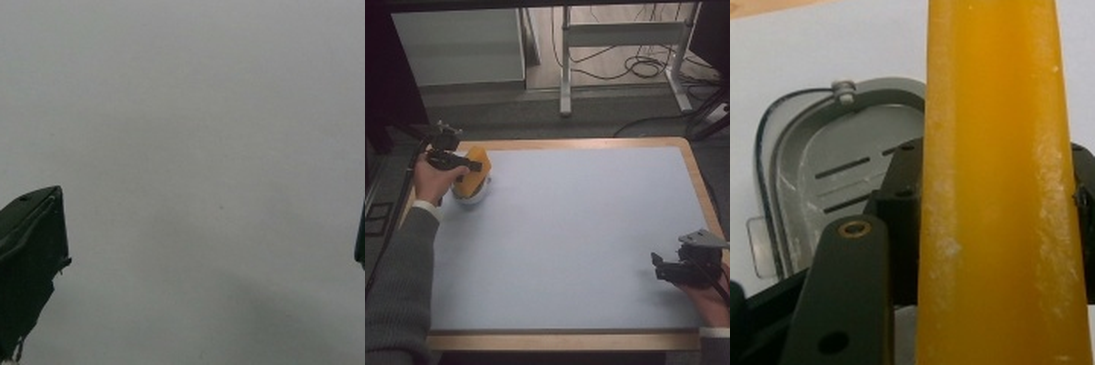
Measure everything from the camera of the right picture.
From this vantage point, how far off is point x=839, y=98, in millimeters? 170
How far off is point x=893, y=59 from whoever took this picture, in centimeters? 23.0
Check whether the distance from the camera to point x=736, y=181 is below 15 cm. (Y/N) N.
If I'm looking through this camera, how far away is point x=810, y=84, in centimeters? 22.0
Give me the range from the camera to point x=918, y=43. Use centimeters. 23.4
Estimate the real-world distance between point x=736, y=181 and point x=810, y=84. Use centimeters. 6.4
